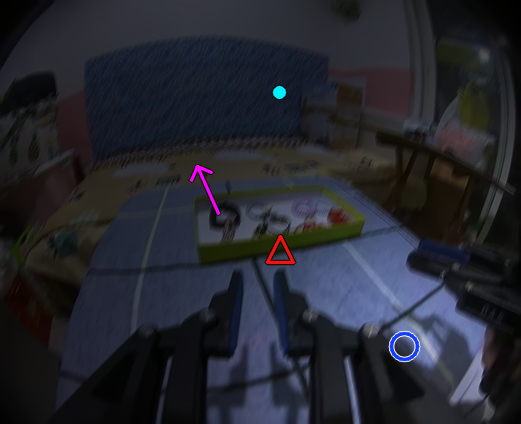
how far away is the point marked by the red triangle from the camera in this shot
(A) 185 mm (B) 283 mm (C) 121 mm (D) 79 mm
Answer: (B)
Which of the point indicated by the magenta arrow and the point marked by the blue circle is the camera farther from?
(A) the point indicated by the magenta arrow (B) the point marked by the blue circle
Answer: (A)
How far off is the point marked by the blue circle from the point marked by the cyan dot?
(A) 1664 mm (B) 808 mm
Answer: (A)
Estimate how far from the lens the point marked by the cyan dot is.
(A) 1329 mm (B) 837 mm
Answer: (A)
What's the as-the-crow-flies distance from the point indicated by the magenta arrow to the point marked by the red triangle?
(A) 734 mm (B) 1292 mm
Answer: (A)
